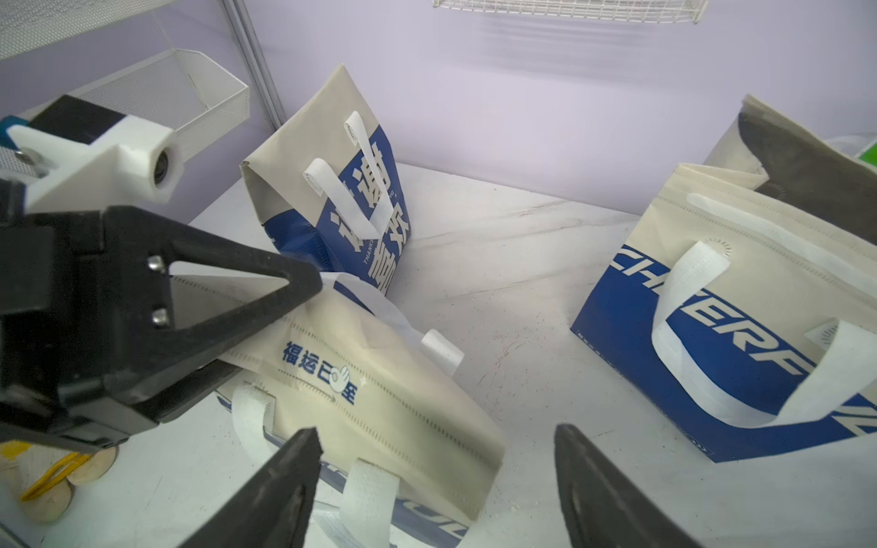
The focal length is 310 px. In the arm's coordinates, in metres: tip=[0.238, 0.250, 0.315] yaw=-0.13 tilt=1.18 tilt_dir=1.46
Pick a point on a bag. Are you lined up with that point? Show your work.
Bag: at (324, 189)
Spot straight below the gripper: (447, 521)
Error right in the picture ≈ -0.123 m
Error up in the picture ≈ 0.245 m
Picture right, in the arm's axes = (cos(yaw), sin(yaw)) = (cos(-0.13), sin(-0.13)) = (0.992, -0.130)
Picture up, in the arm's axes = (-sin(yaw), cos(yaw)) = (0.130, 0.992)
Move = error right × picture right + error up × picture up = -0.123 × (0.992, -0.130) + 0.245 × (0.130, 0.992) = (-0.090, 0.259) m
Goal = tip + move = (0.238, 0.250) + (-0.090, 0.259) = (0.148, 0.509) m
Length of the move = √((-0.090)² + 0.259²) = 0.274 m
Lined up (within 0.02 m)? 0.274 ≥ 0.02, so no
